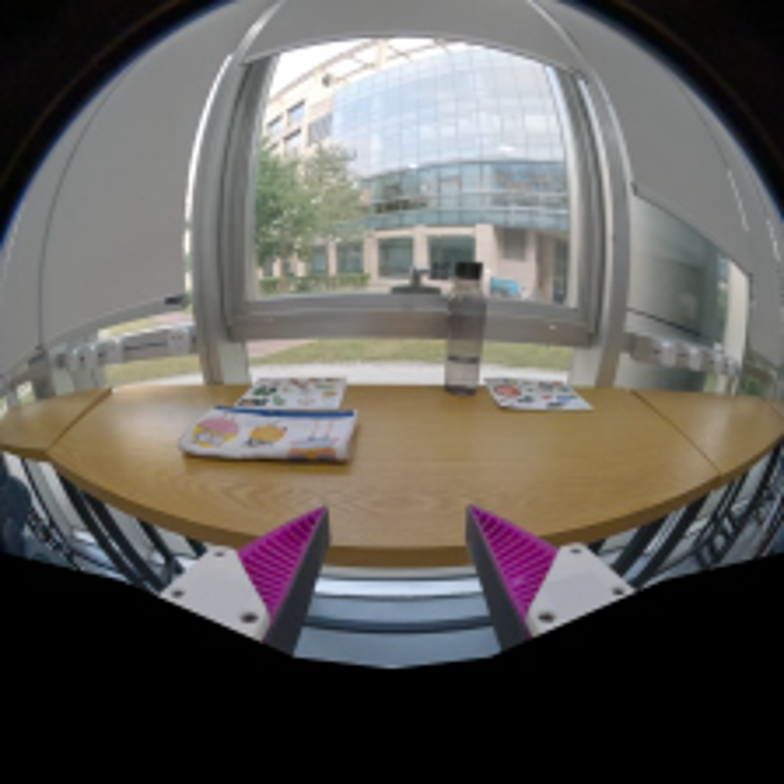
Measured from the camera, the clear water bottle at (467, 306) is 523 mm away.
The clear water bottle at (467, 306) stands 236 mm high.
